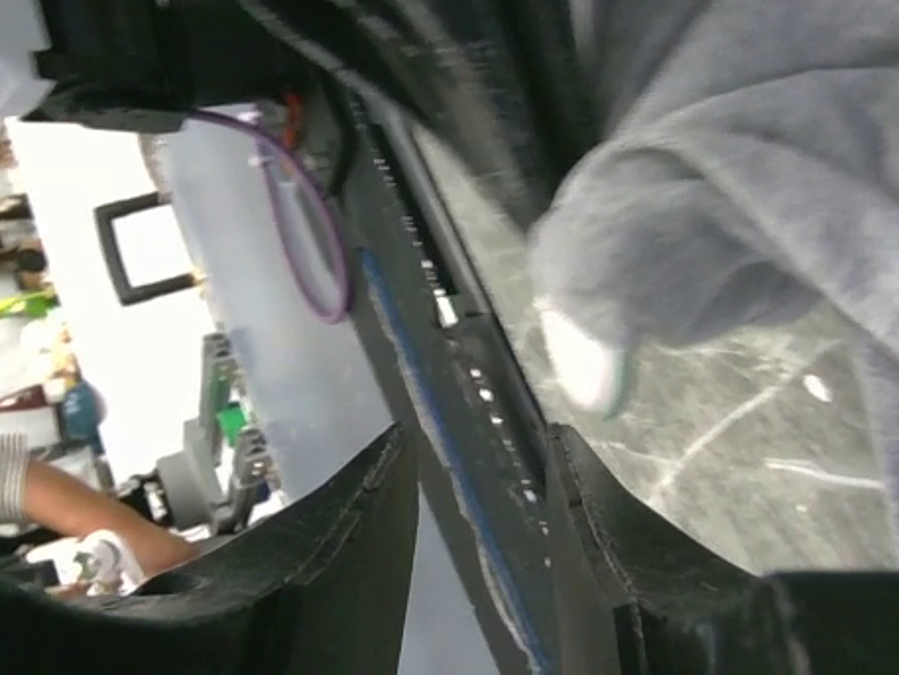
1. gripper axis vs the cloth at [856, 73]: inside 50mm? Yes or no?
no
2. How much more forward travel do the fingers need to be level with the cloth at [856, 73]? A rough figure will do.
32mm
